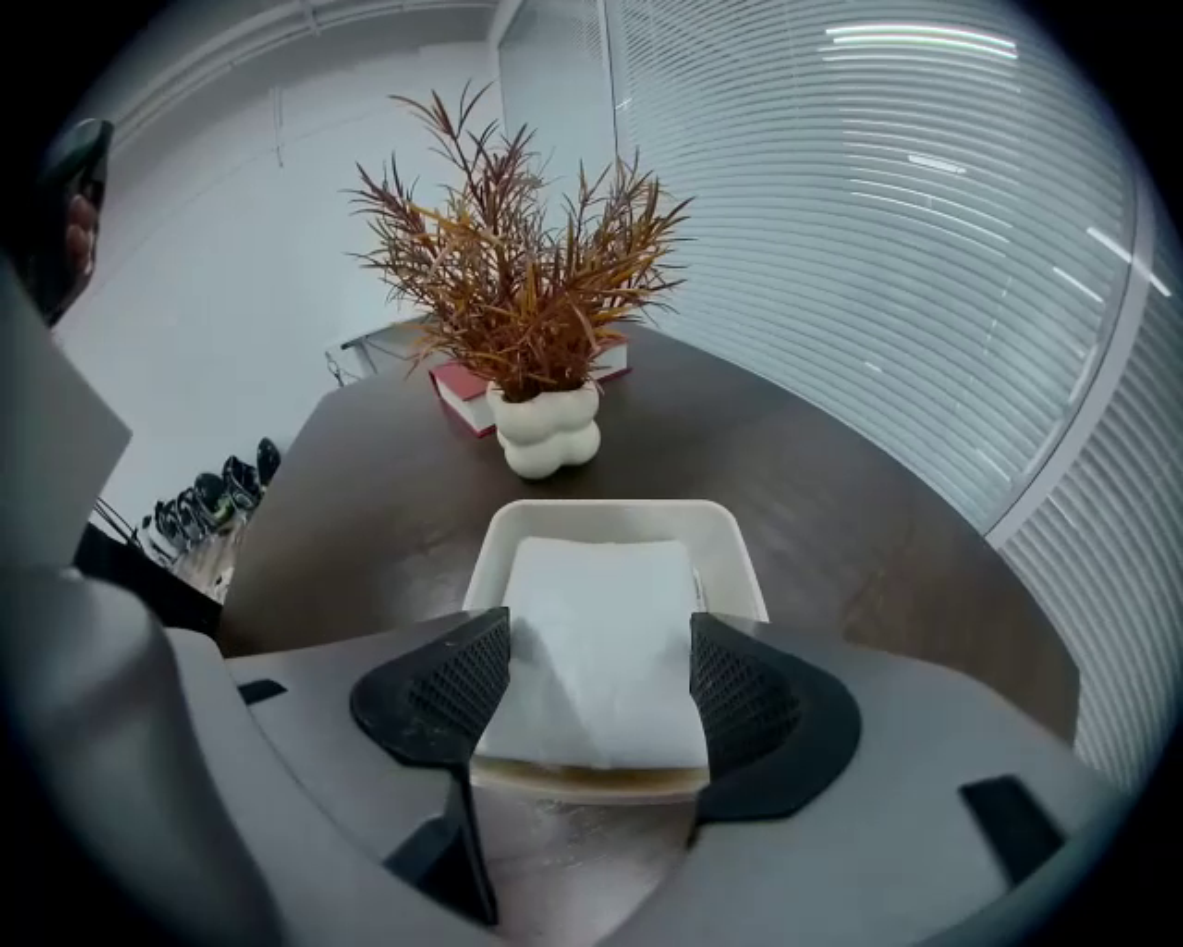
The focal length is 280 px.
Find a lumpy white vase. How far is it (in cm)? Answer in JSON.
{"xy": [548, 431], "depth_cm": 23.9}
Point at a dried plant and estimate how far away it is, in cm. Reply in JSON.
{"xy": [524, 300], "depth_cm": 15.9}
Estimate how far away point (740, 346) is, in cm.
55.5
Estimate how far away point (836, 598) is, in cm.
16.6
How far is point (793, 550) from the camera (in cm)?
20.3
